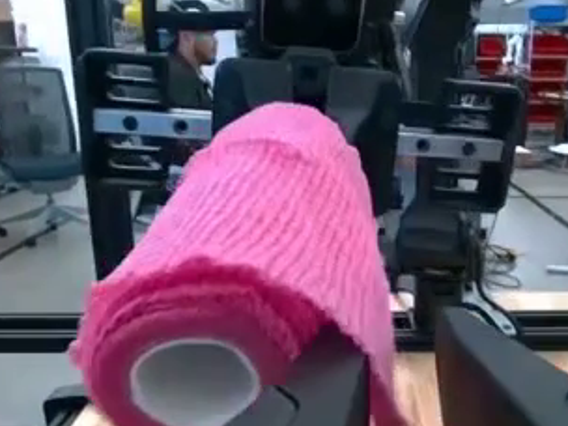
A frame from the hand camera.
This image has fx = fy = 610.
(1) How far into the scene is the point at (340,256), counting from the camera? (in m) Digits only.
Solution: 0.109
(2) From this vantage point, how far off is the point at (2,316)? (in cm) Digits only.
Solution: 77.4
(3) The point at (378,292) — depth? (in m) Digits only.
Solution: 0.114
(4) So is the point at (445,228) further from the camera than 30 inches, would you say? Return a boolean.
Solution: false
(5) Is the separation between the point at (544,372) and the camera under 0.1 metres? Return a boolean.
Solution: true
